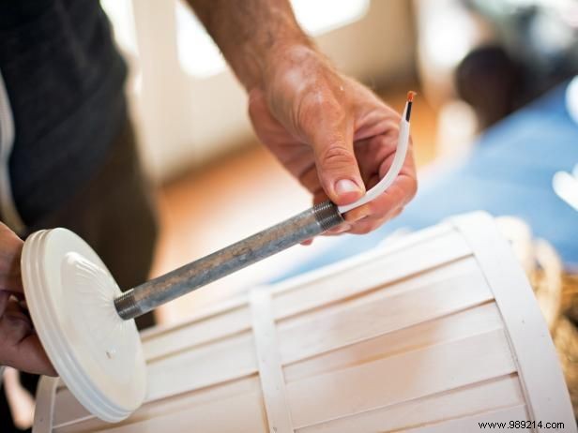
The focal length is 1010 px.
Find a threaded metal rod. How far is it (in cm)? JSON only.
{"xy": [227, 260], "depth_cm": 62.0}
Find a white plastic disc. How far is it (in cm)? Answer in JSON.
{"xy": [83, 324], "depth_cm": 60.5}
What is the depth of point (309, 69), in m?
0.697
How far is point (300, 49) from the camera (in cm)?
71.8
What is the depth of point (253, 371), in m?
0.675
